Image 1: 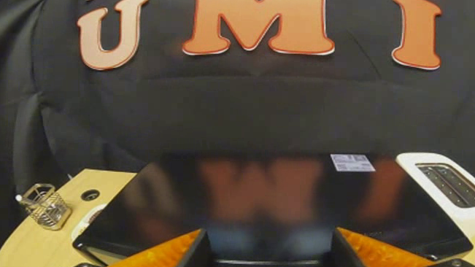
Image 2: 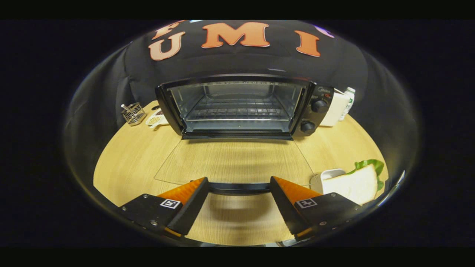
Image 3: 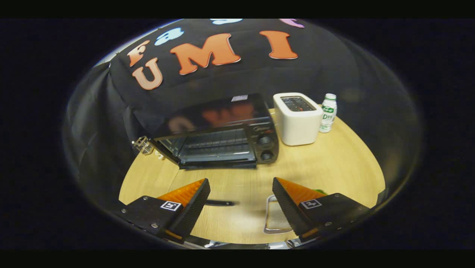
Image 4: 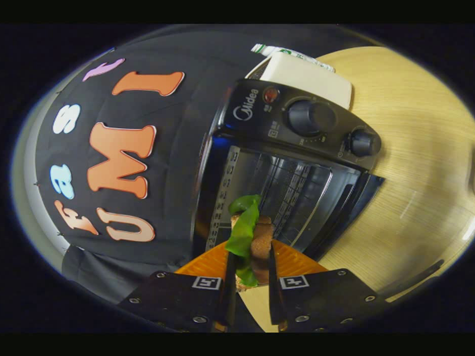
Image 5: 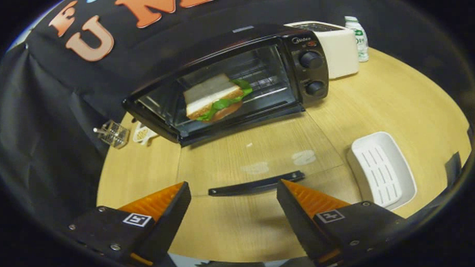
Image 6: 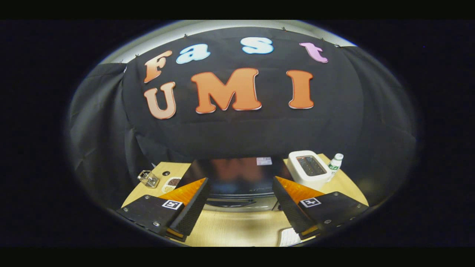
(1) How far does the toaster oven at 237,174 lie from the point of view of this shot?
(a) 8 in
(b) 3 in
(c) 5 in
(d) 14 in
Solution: d
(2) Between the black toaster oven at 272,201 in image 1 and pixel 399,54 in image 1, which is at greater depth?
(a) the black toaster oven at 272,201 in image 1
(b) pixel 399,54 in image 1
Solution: b
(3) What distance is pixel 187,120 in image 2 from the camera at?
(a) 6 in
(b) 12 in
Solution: b
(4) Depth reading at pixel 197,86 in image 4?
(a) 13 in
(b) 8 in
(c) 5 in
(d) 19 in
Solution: d
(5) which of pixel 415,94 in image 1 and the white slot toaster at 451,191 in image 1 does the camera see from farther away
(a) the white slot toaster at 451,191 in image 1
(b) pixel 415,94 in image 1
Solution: b
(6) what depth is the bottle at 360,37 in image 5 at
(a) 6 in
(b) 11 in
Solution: b
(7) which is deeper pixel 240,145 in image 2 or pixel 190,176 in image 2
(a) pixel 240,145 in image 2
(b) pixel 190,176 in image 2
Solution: a
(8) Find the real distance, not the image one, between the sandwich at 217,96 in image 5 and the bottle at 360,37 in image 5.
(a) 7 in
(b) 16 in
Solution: b
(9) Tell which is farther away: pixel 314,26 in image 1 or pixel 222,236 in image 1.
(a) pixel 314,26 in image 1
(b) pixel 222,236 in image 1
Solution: a
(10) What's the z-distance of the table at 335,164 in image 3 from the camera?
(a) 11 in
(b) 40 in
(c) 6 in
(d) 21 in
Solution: a
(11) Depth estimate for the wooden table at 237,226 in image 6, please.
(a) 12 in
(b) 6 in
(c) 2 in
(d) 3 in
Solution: a
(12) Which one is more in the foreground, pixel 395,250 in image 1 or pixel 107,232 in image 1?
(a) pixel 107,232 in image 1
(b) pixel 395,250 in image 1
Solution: b
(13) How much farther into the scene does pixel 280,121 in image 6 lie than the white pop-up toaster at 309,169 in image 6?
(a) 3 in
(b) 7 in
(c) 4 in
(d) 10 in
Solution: d
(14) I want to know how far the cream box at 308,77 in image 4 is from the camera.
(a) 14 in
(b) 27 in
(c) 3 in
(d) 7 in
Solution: d
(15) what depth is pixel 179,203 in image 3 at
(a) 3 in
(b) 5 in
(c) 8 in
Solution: a
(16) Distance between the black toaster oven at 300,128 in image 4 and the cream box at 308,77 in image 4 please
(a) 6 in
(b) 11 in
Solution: a
